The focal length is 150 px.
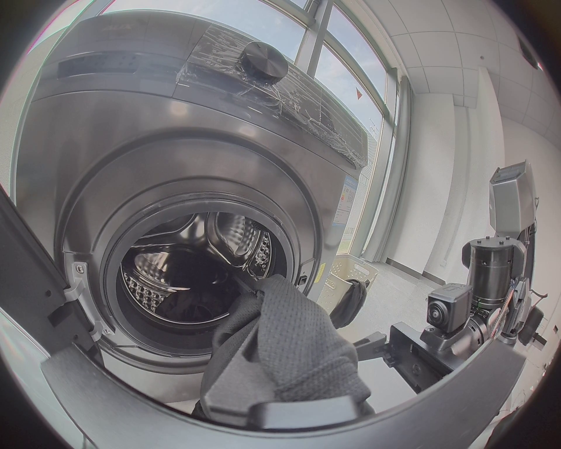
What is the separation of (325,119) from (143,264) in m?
0.61

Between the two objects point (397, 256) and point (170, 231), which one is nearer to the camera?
point (170, 231)

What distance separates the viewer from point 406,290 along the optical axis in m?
1.29

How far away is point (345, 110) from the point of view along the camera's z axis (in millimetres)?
243

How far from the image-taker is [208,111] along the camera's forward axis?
126 mm

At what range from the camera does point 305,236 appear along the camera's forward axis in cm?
29.1

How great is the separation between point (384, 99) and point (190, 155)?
100.21 inches

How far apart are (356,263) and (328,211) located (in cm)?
79.3

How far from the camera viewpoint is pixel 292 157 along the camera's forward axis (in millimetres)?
206

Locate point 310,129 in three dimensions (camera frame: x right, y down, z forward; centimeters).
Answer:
(4.5, -14.1, 20.0)

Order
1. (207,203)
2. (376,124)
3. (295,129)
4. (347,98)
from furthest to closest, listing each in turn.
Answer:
(376,124)
(347,98)
(295,129)
(207,203)

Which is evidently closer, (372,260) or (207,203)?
(207,203)

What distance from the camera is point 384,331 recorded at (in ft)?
2.37

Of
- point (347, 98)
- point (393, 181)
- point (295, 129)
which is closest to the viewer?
point (295, 129)

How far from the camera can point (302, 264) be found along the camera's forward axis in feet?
1.04

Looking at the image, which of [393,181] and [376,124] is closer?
[376,124]

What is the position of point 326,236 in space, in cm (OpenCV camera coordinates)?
(10.2, 2.7, 32.3)

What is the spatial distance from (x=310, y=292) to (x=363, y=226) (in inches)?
70.42

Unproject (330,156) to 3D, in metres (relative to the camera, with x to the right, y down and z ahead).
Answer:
(0.090, -0.120, 0.248)

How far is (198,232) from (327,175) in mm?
404

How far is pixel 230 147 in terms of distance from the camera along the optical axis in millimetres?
159

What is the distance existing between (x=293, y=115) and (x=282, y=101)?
0.03 metres

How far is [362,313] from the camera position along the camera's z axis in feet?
2.92
